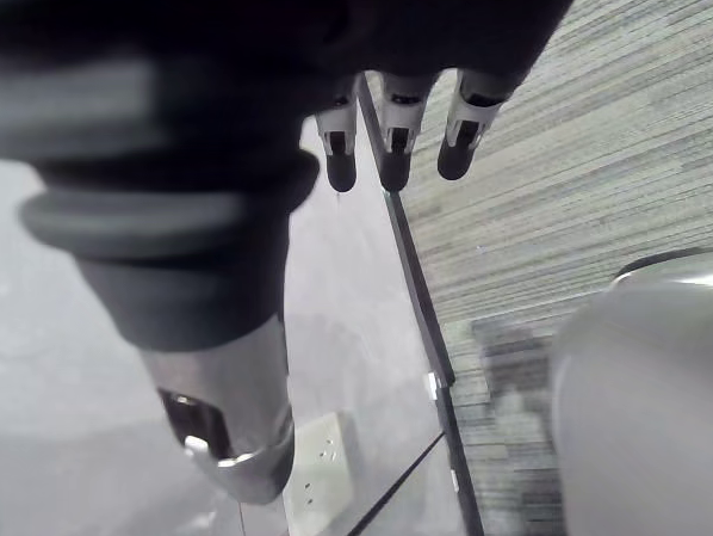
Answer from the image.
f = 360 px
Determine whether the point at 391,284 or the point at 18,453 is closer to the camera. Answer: the point at 18,453
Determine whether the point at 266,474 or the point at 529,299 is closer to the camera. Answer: the point at 266,474
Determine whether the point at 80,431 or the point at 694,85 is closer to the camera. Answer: the point at 80,431
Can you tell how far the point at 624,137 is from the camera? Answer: 53.5 cm
